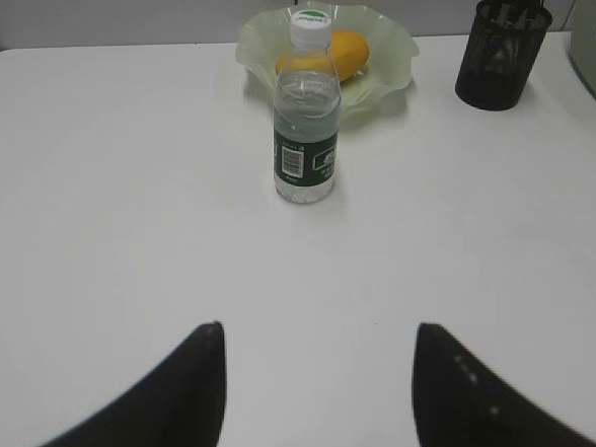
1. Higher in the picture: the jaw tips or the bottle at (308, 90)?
The bottle at (308, 90) is higher in the picture.
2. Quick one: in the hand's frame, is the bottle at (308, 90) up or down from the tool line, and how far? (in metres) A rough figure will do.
Go 0.04 m up.
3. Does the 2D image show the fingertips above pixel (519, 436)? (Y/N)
Y.
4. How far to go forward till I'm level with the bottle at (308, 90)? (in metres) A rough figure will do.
About 0.30 m, forward only.
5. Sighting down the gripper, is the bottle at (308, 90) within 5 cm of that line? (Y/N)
Y
